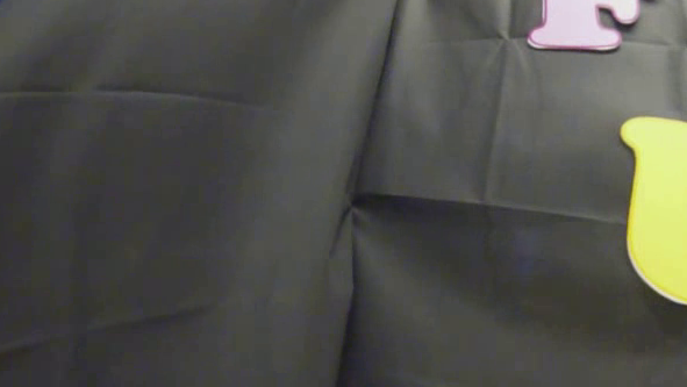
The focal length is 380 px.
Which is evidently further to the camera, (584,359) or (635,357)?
(584,359)

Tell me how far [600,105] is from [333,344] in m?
0.756

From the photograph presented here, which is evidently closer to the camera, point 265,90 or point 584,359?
point 584,359

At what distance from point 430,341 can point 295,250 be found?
0.328 metres

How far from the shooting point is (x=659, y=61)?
1.521 ft

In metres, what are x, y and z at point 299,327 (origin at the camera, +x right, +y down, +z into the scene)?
(-0.095, 0.291, 0.680)

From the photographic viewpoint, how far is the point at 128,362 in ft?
1.588

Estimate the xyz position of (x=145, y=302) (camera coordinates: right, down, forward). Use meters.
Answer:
(-0.332, 0.175, 0.521)

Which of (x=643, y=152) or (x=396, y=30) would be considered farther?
(x=396, y=30)

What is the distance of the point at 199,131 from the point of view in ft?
1.957

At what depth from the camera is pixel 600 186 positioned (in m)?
0.504

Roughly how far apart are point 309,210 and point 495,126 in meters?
0.397

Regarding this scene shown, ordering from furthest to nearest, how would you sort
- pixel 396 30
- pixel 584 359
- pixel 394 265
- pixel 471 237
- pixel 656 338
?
1. pixel 396 30
2. pixel 394 265
3. pixel 471 237
4. pixel 584 359
5. pixel 656 338

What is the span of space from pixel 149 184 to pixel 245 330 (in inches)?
13.27

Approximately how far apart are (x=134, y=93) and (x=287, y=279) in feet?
1.574

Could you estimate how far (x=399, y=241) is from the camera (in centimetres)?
73.1

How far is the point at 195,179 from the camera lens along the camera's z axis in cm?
59.1

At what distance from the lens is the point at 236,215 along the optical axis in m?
0.630

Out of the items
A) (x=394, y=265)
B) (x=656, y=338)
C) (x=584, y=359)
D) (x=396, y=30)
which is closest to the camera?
(x=656, y=338)

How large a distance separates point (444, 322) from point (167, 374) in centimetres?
52.6

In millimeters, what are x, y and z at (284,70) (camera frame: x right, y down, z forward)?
(-124, -278, 692)

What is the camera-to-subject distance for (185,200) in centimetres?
57.9

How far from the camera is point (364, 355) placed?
0.735 meters
